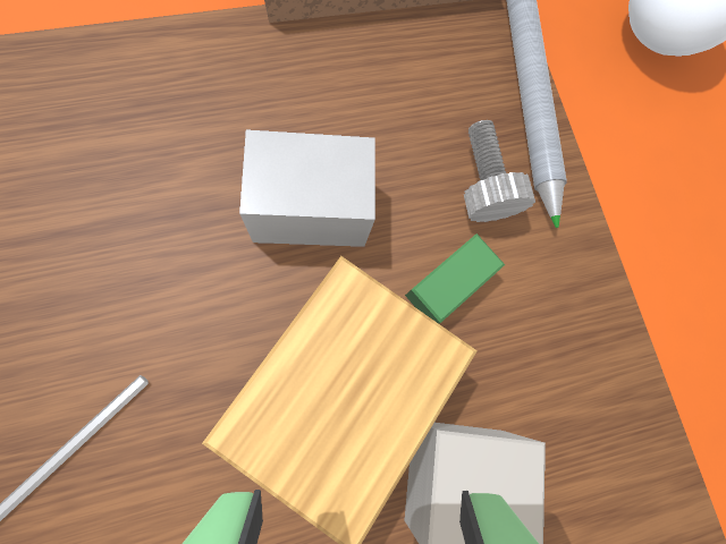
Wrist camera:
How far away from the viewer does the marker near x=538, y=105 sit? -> Roughly 0.212 m from the viewpoint.
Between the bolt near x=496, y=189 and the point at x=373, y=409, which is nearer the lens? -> Going with the point at x=373, y=409.
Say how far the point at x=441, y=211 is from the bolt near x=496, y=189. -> Straight line: 0.031 m.
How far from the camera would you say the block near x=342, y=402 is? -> Maybe 0.146 m.
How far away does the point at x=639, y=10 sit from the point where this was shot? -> Around 0.221 m.
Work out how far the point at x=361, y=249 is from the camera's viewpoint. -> 0.200 m.
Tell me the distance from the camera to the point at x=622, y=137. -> It's about 0.230 m away.
